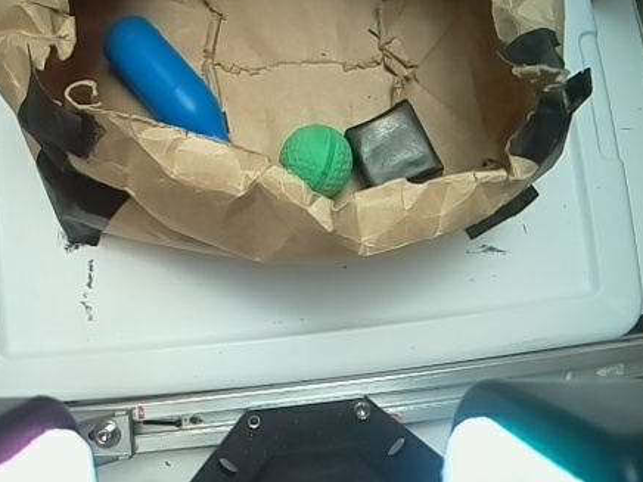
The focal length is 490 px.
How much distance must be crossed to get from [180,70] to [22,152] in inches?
4.43

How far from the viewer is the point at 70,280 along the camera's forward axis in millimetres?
271

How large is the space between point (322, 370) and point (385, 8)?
0.733 ft

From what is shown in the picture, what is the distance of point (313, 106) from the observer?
0.300 m

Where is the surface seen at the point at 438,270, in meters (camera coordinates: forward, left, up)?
(0.296, -0.069, -0.017)

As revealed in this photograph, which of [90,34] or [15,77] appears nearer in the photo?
[15,77]

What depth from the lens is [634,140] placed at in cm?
31.9

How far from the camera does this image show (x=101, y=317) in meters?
0.271

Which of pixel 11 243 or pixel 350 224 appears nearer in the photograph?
pixel 350 224

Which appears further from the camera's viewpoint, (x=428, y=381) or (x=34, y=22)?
(x=428, y=381)

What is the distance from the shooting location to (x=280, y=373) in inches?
11.01

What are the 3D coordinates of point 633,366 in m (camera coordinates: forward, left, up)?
(0.303, -0.188, -0.075)

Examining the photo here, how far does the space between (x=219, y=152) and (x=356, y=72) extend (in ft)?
0.499

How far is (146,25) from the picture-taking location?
0.875 feet

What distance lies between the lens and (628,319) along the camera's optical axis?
30.6cm

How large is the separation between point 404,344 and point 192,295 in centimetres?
12.7

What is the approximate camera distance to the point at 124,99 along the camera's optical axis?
0.282 m

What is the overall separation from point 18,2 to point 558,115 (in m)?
0.228

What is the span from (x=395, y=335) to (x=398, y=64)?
0.163 metres

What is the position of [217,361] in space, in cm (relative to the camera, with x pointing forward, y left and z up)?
(27.6, 5.9, -7.0)

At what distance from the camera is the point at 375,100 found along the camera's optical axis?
0.304m
